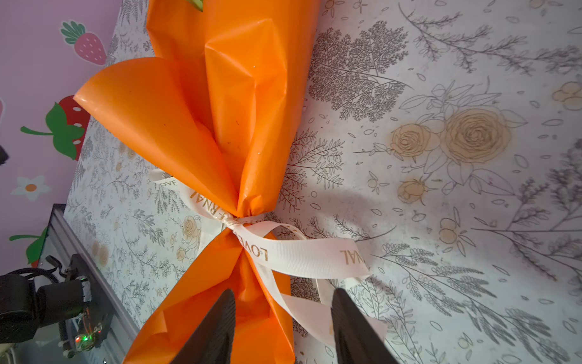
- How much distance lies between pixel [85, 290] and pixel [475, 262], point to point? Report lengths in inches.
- 23.0in.
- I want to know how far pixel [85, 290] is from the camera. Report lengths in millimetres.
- 390mm.
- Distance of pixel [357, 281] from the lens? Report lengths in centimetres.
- 18.4cm.
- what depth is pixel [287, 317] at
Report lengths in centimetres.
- 17.1cm.
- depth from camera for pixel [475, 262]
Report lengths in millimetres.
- 155mm.
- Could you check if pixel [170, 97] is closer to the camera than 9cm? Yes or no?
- No.
